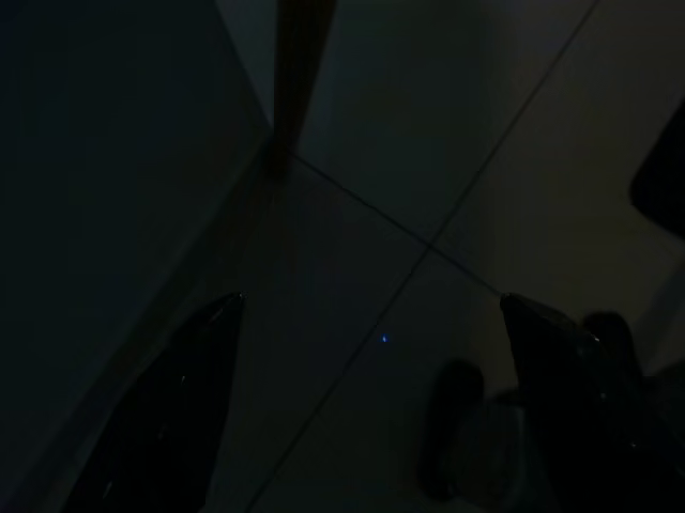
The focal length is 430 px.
The additional distance from the camera to the spot at (x=470, y=208), beyond the spot at (x=306, y=20), is 342 millimetres.
The additional distance from the camera to the spot at (x=316, y=425), beyond the spot at (x=321, y=50), is 260 millimetres.
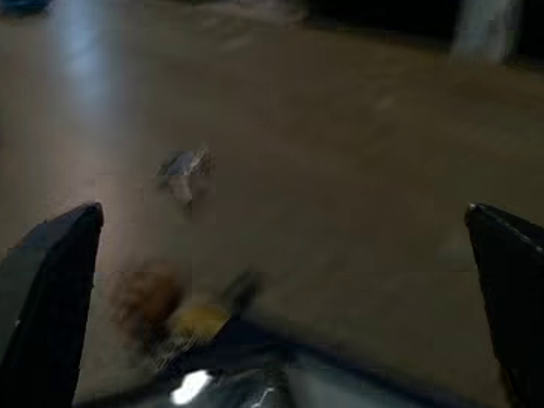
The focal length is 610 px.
The additional distance from the camera to the spot at (x=272, y=239), beyond the spot at (x=506, y=358), is 217 millimetres.
